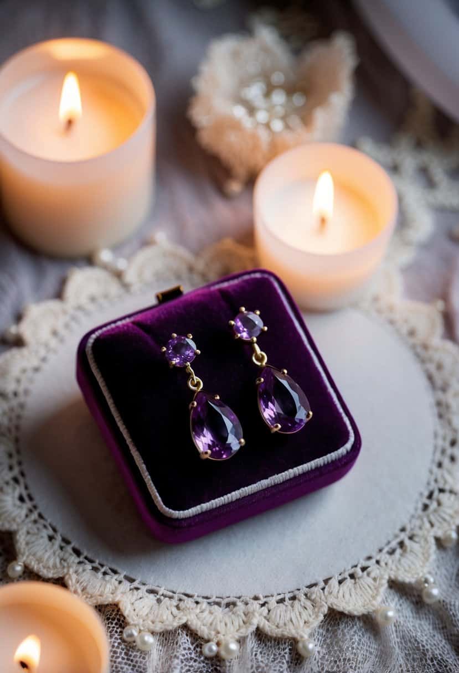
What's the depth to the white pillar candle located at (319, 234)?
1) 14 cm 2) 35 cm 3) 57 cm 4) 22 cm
2) 35 cm
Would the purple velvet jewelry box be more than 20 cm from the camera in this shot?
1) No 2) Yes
2) Yes
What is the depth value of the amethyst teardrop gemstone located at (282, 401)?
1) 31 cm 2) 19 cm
1) 31 cm
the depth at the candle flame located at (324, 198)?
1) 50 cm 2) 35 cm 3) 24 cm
2) 35 cm
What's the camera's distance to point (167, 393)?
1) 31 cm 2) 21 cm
1) 31 cm
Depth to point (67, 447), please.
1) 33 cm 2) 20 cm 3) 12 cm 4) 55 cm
1) 33 cm
